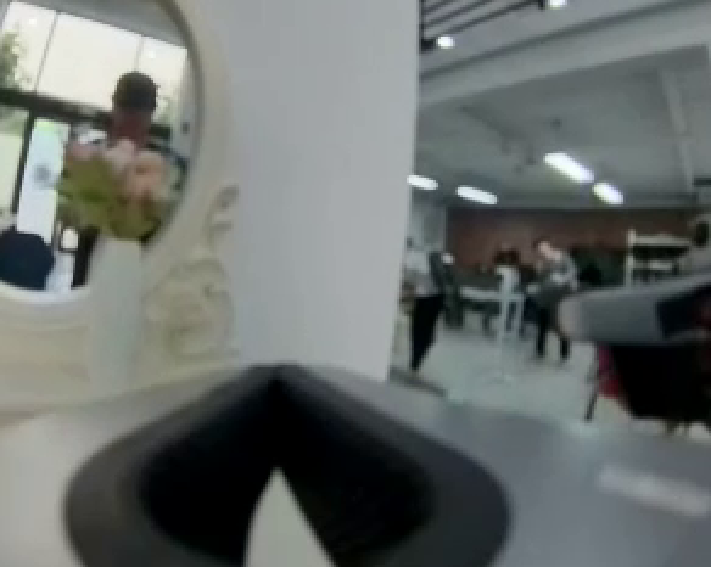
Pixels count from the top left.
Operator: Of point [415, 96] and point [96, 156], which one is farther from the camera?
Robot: Point [415, 96]
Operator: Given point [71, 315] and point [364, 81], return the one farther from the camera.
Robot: Point [364, 81]
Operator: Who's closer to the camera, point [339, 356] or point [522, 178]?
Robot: Point [339, 356]
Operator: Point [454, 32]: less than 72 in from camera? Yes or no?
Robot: No
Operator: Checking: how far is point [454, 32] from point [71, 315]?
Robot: ~147.0 in
